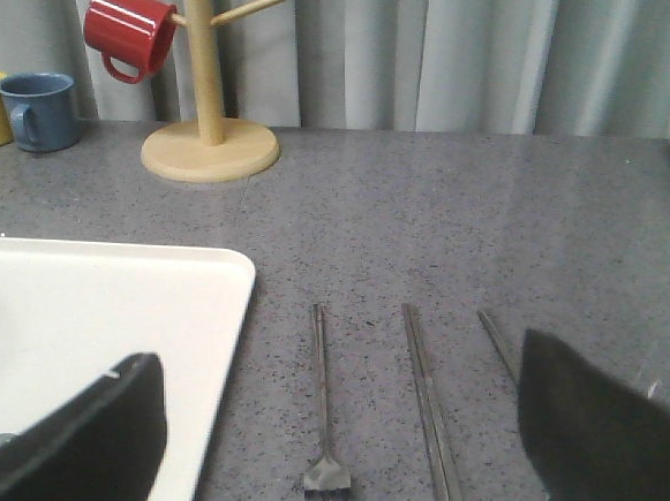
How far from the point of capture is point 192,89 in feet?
2.23

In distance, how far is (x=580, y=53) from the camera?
2.148 feet

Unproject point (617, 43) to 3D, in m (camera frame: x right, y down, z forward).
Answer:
(0.315, -0.231, 0.631)

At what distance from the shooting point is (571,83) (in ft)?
2.21

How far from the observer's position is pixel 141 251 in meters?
0.46

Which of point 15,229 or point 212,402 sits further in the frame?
point 15,229

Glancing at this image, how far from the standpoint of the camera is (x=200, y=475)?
291 millimetres

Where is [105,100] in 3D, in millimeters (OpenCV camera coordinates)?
(-275, -180, 681)

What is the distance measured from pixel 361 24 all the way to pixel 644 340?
432mm

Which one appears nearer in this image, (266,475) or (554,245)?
(266,475)

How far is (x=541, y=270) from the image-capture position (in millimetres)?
464

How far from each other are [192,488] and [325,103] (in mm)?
510

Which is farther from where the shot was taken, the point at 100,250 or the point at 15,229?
the point at 15,229

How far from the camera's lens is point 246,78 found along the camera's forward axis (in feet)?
2.18

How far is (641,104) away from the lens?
689 mm

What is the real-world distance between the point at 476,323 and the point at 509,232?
0.13m

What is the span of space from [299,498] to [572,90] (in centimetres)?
58.2
